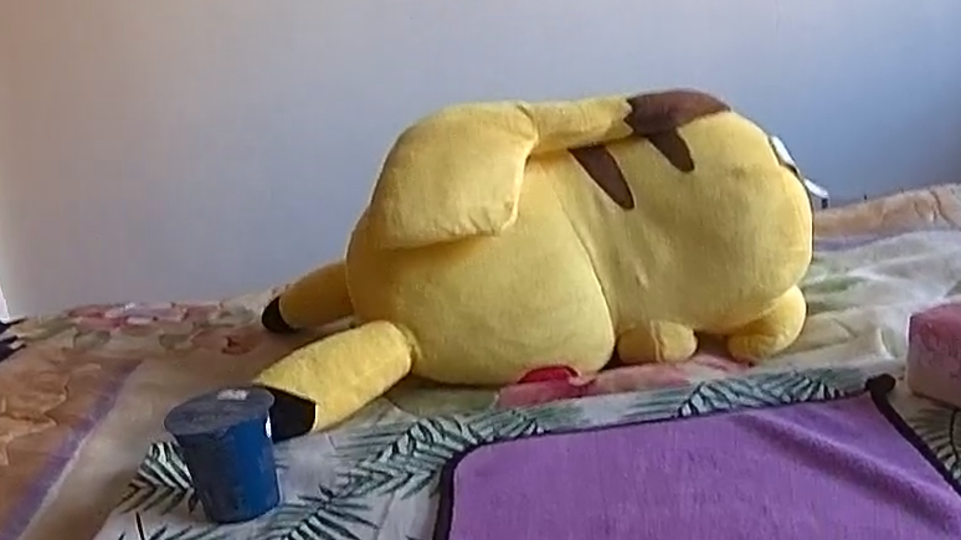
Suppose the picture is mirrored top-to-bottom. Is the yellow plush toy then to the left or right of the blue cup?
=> Right
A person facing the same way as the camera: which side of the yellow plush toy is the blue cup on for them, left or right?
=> Left
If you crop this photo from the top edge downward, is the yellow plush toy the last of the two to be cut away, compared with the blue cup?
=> No
